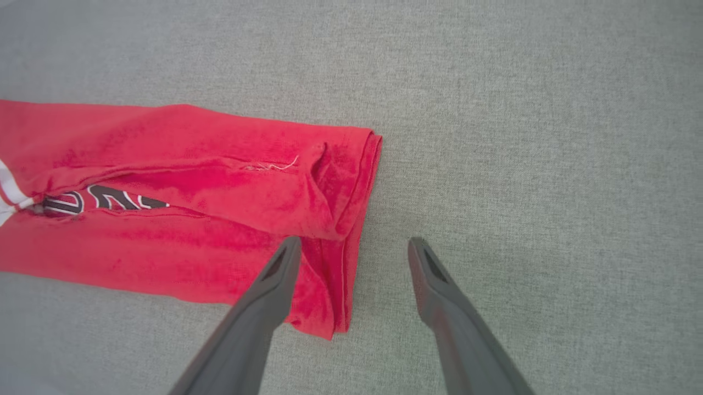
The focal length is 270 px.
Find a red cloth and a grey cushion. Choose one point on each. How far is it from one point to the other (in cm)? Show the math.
Red cloth: at (260, 180), depth ≈ 17.1 cm
Grey cushion: at (530, 103), depth ≈ 17.3 cm
Offset in the image plane ≈ 18.1 cm
Depth offset = 17.3 - 17.1 = 0.2 cm
Distance = √(offset in the image plane² + depth offset²) = √(18.1² + 0.2²) = 18.1 cm
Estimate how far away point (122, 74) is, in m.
0.245
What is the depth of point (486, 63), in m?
0.185
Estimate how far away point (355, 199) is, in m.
0.163
